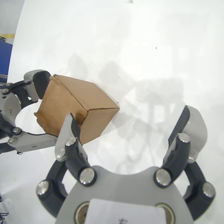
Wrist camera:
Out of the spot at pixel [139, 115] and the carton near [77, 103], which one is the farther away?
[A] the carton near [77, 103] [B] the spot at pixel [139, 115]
[B] the spot at pixel [139, 115]
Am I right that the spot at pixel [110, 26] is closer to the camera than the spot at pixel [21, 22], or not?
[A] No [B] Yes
[B] Yes
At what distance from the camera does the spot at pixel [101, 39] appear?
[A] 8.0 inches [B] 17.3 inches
[A] 8.0 inches
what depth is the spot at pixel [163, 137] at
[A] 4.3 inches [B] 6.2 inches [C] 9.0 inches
[B] 6.2 inches
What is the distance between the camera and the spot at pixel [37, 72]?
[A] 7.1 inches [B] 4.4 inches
[A] 7.1 inches
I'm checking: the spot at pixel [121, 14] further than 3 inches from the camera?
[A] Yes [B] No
[A] Yes
